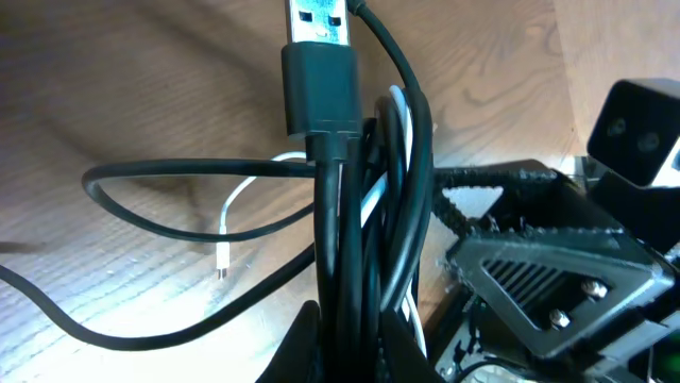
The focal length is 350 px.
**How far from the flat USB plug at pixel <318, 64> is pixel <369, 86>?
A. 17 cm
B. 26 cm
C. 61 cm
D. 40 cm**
B

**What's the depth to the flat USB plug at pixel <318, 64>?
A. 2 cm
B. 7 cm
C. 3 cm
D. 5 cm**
B

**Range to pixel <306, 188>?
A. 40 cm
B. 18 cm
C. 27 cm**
C

